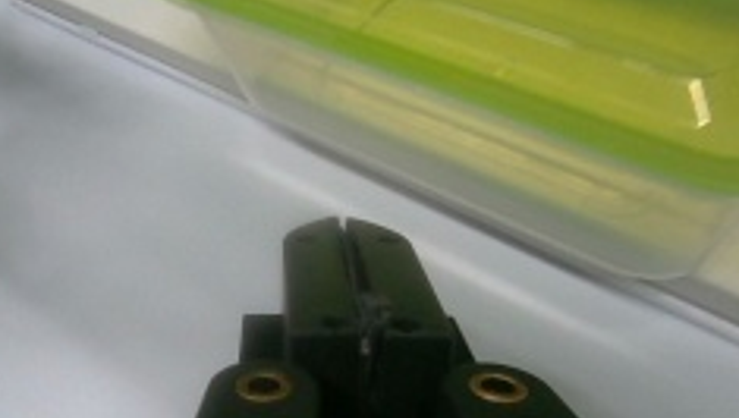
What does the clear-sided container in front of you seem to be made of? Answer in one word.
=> Plastic
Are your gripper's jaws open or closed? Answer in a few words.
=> Closed, or very nearly so
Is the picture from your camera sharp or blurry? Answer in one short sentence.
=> The picture is rather blurry and soft.
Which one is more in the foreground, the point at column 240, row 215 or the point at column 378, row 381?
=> point at column 378, row 381
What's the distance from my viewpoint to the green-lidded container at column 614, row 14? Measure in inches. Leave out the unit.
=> 8.1
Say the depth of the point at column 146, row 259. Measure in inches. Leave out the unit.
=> 7.2
